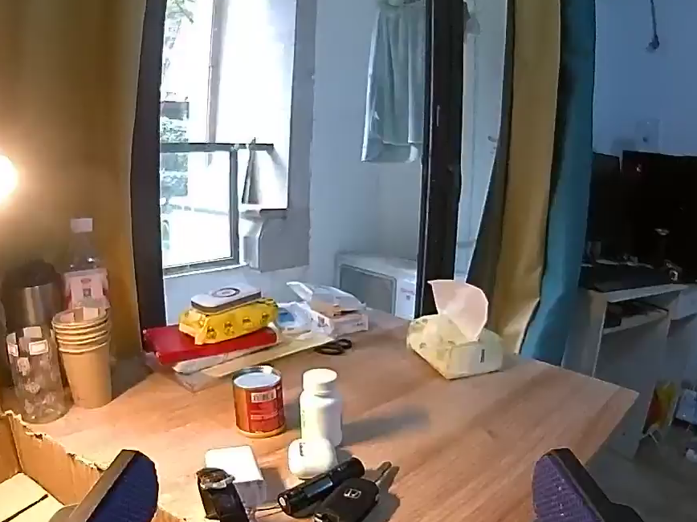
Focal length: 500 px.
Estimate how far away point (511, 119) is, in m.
1.212
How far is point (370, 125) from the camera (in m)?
2.102
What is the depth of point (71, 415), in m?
0.532
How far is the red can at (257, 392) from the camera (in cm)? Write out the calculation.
Real span ≈ 7.7 cm
Endpoints: (255, 366), (261, 437)
Apparent span = √((261 - 255)² + (437 - 366)²) = 71 px
Distance = focal length · real span / apparent span = 500 · 7.7 / 71 = 54.2 cm
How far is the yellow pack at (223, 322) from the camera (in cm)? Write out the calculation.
Real span ≈ 14.6 cm
Endpoints: (179, 328), (277, 316)
Apparent span = √((277 - 179)² + (328 - 316)²) = 99 px
Distance = focal length · real span / apparent span = 500 · 14.6 / 99 = 73.7 cm
